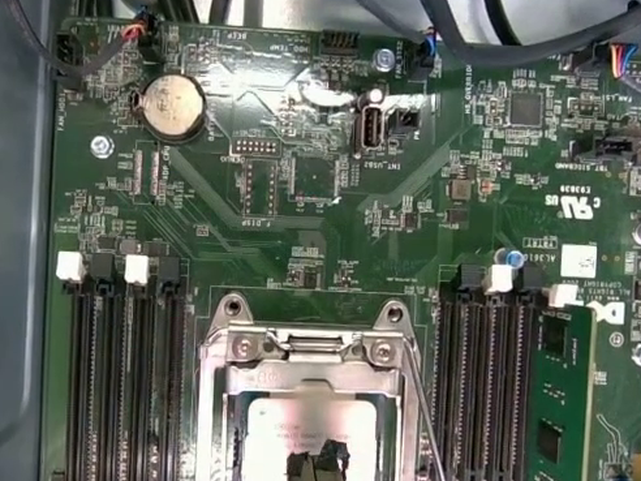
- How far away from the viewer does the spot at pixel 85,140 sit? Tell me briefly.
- That's 6.7 inches.
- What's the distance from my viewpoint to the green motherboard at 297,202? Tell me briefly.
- It's roughly 7.1 inches from the lens.
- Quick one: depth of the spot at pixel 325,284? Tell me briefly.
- It's 7.1 inches away.
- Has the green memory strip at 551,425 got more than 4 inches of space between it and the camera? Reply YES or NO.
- YES
